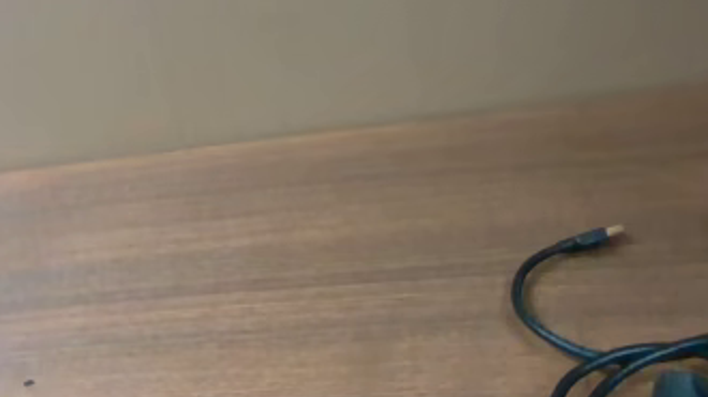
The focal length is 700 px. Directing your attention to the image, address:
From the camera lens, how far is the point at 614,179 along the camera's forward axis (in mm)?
489

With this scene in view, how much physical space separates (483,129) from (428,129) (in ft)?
0.157

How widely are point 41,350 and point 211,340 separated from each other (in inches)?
4.27

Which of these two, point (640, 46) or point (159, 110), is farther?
point (159, 110)

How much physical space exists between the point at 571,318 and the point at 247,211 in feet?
0.831

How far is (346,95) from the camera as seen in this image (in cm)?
62.0

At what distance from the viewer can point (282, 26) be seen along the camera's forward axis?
0.589 m

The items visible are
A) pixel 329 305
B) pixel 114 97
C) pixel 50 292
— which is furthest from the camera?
pixel 114 97

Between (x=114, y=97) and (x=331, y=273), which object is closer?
(x=331, y=273)

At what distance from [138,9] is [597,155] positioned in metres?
0.395

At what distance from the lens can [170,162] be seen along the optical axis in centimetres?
63.0

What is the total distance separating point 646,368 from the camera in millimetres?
340

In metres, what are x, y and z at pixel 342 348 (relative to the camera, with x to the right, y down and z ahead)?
(-0.007, 0.081, 0.383)

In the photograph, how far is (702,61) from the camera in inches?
23.40

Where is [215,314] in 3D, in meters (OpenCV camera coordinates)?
(-0.084, 0.070, 0.426)

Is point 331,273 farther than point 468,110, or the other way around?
point 468,110

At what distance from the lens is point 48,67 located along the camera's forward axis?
0.616 meters

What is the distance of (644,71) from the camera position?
1.973 ft

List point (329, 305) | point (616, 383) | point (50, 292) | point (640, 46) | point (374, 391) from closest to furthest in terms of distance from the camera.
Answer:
1. point (616, 383)
2. point (374, 391)
3. point (329, 305)
4. point (50, 292)
5. point (640, 46)

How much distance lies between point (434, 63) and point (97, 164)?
1.077 feet

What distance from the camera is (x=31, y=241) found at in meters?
0.541

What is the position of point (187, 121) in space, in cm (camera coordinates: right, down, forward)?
(-15.5, -7.2, 64.0)

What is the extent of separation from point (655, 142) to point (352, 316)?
278 millimetres
